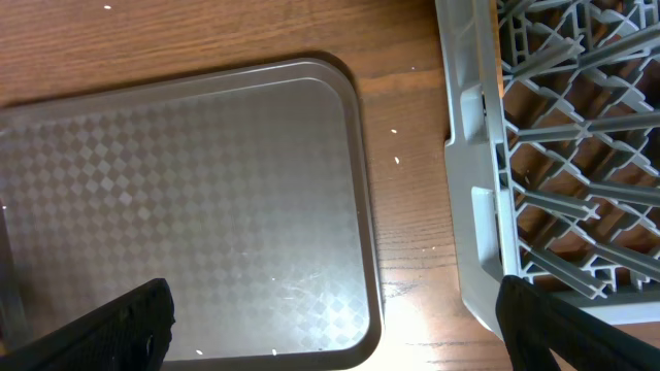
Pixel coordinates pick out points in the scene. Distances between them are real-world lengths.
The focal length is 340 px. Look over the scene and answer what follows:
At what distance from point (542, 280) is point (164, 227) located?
37.1 cm

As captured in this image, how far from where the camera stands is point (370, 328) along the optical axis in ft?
1.073

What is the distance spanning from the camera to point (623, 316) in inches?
11.14

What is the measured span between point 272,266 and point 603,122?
0.312 m

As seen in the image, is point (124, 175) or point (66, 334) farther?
point (124, 175)

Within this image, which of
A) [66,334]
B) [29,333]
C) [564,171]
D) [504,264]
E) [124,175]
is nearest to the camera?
[66,334]

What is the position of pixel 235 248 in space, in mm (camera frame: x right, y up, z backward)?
(-92, -65, -337)

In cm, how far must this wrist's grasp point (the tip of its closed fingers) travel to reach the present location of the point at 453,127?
22.1

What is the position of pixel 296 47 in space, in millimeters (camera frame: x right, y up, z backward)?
(-29, 129, -316)

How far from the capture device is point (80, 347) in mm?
62

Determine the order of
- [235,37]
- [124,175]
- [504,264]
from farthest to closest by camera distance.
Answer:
[124,175], [235,37], [504,264]

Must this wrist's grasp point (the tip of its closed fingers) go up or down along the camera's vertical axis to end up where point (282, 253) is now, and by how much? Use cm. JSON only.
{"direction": "down", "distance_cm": 3.3}

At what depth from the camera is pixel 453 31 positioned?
0.242m

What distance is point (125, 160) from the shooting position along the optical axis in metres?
0.343

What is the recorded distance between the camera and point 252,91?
322 millimetres

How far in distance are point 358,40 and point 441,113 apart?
103 mm

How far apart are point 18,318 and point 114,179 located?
0.657 feet

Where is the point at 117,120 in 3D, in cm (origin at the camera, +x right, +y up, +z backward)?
(-21.5, 6.6, -34.0)

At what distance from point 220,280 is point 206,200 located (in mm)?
84

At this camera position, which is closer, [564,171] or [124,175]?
[564,171]

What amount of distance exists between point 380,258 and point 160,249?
22.6 centimetres

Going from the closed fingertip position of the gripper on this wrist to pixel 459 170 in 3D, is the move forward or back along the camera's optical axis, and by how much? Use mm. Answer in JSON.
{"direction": "forward", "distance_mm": 181}

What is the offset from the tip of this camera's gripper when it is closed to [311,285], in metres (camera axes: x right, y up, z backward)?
(-0.015, -0.066, -0.236)

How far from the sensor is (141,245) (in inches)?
13.72

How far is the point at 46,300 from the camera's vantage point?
1.202 ft

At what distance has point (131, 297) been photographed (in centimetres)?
7.8

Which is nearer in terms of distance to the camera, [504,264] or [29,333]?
[504,264]
